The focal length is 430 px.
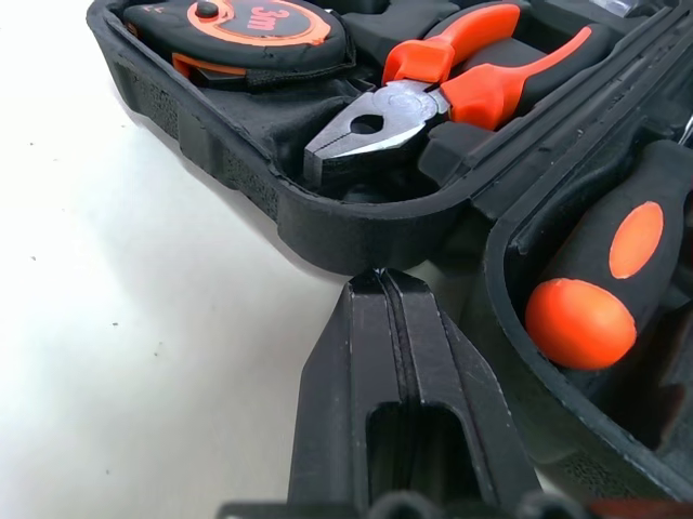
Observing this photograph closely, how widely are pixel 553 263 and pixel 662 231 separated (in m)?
0.026

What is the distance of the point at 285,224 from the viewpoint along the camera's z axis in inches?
4.06

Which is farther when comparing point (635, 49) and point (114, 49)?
point (635, 49)

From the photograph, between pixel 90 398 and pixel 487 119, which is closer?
pixel 90 398

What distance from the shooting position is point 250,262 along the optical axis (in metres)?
0.112

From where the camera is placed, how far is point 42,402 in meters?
0.086

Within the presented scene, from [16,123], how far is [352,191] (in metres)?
0.115

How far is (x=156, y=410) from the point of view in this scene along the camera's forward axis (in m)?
0.088

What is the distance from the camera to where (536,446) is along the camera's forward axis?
0.239 ft

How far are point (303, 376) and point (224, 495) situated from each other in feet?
0.109

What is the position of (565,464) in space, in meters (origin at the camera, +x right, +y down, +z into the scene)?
(0.037, 0.034, 0.070)

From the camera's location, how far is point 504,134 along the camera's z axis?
0.106 metres

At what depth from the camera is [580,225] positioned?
99 millimetres

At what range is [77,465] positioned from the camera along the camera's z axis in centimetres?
8.0

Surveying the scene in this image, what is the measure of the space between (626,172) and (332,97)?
8.4cm

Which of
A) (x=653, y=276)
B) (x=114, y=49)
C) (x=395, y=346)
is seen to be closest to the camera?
(x=395, y=346)

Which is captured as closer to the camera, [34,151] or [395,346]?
[395,346]

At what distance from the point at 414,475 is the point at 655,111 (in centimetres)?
13.1

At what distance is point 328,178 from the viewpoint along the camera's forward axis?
0.107m

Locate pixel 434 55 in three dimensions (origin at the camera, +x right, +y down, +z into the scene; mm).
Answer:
(28, -63, 129)

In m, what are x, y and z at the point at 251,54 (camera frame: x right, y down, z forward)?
(-0.026, -0.059, 0.121)

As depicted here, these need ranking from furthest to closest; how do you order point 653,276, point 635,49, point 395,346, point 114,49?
point 635,49
point 114,49
point 653,276
point 395,346
